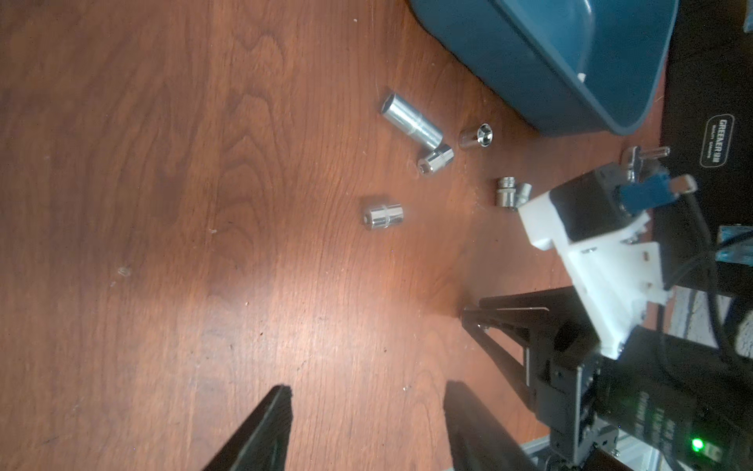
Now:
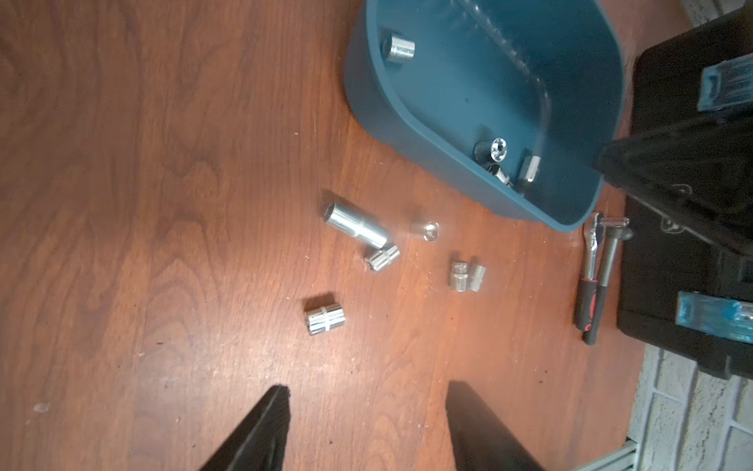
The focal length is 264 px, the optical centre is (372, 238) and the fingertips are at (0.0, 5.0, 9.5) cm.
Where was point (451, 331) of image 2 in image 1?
[496, 253]
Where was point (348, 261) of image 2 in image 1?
[402, 164]
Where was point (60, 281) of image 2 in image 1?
[140, 143]
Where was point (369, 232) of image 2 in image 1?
[426, 128]
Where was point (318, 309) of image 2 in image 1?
[378, 205]
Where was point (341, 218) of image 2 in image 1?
[400, 110]
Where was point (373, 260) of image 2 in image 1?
[429, 161]
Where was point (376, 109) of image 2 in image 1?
out of view
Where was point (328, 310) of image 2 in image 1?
[387, 206]
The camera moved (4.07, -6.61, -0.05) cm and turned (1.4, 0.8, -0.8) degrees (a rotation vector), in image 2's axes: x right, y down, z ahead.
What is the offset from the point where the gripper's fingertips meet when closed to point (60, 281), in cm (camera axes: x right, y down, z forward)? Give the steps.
In image 1: (140, 143)
Lens distortion: small
Without the rotation = (140, 143) rotated by (-1.4, -0.8, 0.8) degrees = (137, 146)
Disparity in y = 146 − 281 = -135 px
Pixels from centre = 146 − 238 = -92 px
Depth = (focal length × move down − pixels from centre × move ahead) ÷ disparity = (264 × (-6.61) − (-92) × (-0.05)) ÷ (-135) = (-1745.04 − 4.6) ÷ (-135) = -1749.64 ÷ (-135) = 13.0 cm
Right of the camera = (x − centre x) × depth ÷ focal length = (60 − 372) × 13.0 ÷ 264 = -15.4 cm
Down from the camera = (y − centre y) × depth ÷ focal length = (281 − 238) × 13.0 ÷ 264 = 2.1 cm
From the fingertips = (right, down, depth) − fingertips = (-15.4, 2.1, 13.0) − (0.0, 5.0, 9.5) = (-15.4, -2.9, 3.5) cm
Between the fingers? no
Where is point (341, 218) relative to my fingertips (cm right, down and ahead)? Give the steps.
In image 1: (400, 110)
Lens distortion: small
Without the rotation = (400, 110) rotated by (-1.4, -0.8, 0.8) degrees = (398, 118)
Disparity in y = 118 − 218 = -100 px
Pixels from centre = 118 − 238 = -120 px
Depth = (focal length × move down − pixels from centre × move ahead) ÷ disparity = (264 × (-6.61) − (-120) × (-0.05)) ÷ (-100) = (-1745.04 − 6) ÷ (-100) = -1751.04 ÷ (-100) = 17.5 cm
Right of the camera = (x − centre x) × depth ÷ focal length = (341 − 372) × 17.5 ÷ 264 = -2.1 cm
Down from the camera = (y − centre y) × depth ÷ focal length = (218 − 238) × 17.5 ÷ 264 = -1.3 cm
From the fingertips = (right, down, depth) − fingertips = (-2.1, -1.3, 17.5) − (0.0, 5.0, 9.5) = (-2.1, -6.3, 8.0) cm
Between the fingers? no
